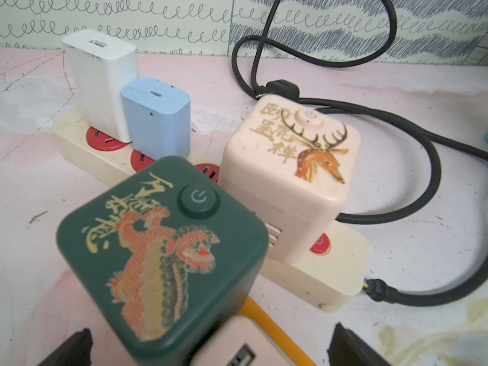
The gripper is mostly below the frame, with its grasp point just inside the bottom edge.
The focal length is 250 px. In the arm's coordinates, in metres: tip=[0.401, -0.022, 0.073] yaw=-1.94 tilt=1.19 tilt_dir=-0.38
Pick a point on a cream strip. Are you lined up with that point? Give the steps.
Cream strip: pixel (337, 284)
Going straight down, the gripper lands at: (212, 345)
Gap right in the picture ≈ 0.071 m
Gap up in the picture ≈ 0.037 m
Picture right, in the arm's axes = (cos(yaw), sin(yaw)) = (cos(-1.94), sin(-1.94)) = (-0.361, -0.933)
Picture up, in the arm's axes = (-sin(yaw), cos(yaw)) = (0.933, -0.361)
Move = gap right * picture right + gap up * picture up = 0.071 * (-0.361, -0.933) + 0.037 * (0.933, -0.361) = (0.009, -0.080) m
New position = tip + move = (0.401, -0.022) + (0.009, -0.080) = (0.410, -0.102) m
Distance to move = sqrt(0.009^2 + (-0.080)^2) = 0.081 m
Lined up (within 0.02 m)? 0.081 >= 0.02, so no
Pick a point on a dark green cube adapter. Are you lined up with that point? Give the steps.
Dark green cube adapter: pixel (161, 256)
Going straight down, the gripper lands at: (212, 345)
Gap right in the picture ≈ -0.017 m
Gap up in the picture ≈ 0.015 m
Picture right, in the arm's axes = (cos(yaw), sin(yaw)) = (cos(-1.94), sin(-1.94)) = (-0.361, -0.933)
Picture up, in the arm's axes = (-sin(yaw), cos(yaw)) = (0.933, -0.361)
Move = gap right * picture right + gap up * picture up = -0.017 * (-0.361, -0.933) + 0.015 * (0.933, -0.361) = (0.020, 0.010) m
New position = tip + move = (0.401, -0.022) + (0.020, 0.010) = (0.421, -0.012) m
Distance to move = sqrt(0.020^2 + 0.010^2) = 0.022 m
Lined up (within 0.02 m)? 0.022 >= 0.02, so no
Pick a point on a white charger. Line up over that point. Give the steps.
White charger: pixel (100, 79)
Going straight down, the gripper lands at: (212, 345)
Gap right in the picture ≈ -0.072 m
Gap up in the picture ≈ 0.137 m
Picture right, in the arm's axes = (cos(yaw), sin(yaw)) = (cos(-1.94), sin(-1.94)) = (-0.361, -0.933)
Picture up, in the arm's axes = (-sin(yaw), cos(yaw)) = (0.933, -0.361)
Move = gap right * picture right + gap up * picture up = -0.072 * (-0.361, -0.933) + 0.137 * (0.933, -0.361) = (0.154, 0.018) m
New position = tip + move = (0.401, -0.022) + (0.154, 0.018) = (0.555, -0.004) m
Distance to move = sqrt(0.154^2 + 0.018^2) = 0.155 m
Already lined up (within 0.02 m)? 0.155 >= 0.02, so no
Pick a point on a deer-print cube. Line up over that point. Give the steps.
Deer-print cube: pixel (289, 166)
Going straight down, the gripper lands at: (212, 345)
Gap right in the picture ≈ 0.031 m
Gap up in the picture ≈ 0.055 m
Picture right, in the arm's axes = (cos(yaw), sin(yaw)) = (cos(-1.94), sin(-1.94)) = (-0.361, -0.933)
Picture up, in the arm's axes = (-sin(yaw), cos(yaw)) = (0.933, -0.361)
Move = gap right * picture right + gap up * picture up = 0.031 * (-0.361, -0.933) + 0.055 * (0.933, -0.361) = (0.040, -0.049) m
New position = tip + move = (0.401, -0.022) + (0.040, -0.049) = (0.441, -0.071) m
Distance to move = sqrt(0.040^2 + (-0.049)^2) = 0.063 m
Already lined up (within 0.02 m)? 0.063 >= 0.02, so no
